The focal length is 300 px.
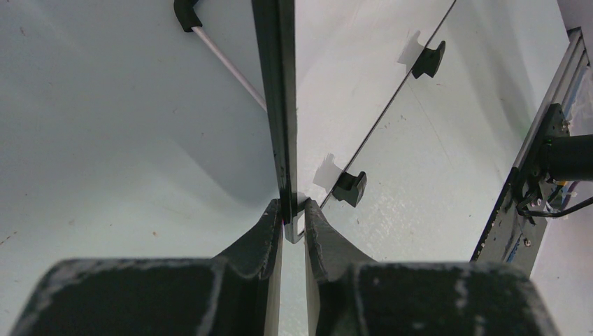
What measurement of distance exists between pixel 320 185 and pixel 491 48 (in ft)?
1.08

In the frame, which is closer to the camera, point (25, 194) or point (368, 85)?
point (25, 194)

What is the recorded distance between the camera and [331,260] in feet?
0.24

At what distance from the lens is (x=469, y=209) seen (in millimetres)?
339

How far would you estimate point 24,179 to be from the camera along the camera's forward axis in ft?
0.45

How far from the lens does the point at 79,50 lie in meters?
0.15

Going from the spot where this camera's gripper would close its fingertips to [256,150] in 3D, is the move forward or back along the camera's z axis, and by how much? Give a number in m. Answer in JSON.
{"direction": "forward", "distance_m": 0.050}

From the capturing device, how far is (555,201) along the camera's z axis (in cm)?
45.0

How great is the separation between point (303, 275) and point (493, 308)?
7.71 inches

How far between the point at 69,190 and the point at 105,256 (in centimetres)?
3.7

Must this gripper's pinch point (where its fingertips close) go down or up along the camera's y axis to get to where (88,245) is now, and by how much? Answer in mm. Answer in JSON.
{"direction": "down", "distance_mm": 19}

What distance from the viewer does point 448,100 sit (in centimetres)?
32.4

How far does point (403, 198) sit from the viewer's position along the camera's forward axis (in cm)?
27.7

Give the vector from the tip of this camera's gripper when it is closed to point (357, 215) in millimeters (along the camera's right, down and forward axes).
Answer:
(50, 19, 96)

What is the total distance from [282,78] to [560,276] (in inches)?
24.59

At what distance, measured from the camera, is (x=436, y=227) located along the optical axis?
0.995ft

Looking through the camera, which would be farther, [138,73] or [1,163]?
[138,73]

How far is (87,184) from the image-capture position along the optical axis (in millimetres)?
148

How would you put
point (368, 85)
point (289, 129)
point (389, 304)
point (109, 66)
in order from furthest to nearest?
point (368, 85)
point (109, 66)
point (289, 129)
point (389, 304)

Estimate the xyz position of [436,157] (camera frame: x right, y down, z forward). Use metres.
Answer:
(0.141, -0.011, 0.308)

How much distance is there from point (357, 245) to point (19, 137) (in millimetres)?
220

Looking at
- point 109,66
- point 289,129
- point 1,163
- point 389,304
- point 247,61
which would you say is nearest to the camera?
point 389,304

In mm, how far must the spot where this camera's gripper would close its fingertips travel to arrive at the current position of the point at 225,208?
57

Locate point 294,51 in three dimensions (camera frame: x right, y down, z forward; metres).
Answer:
(-0.001, -0.025, 0.064)

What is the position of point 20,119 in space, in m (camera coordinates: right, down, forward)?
(-0.126, -0.022, 0.135)

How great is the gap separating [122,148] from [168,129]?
0.084 ft

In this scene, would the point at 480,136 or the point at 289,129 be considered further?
the point at 480,136
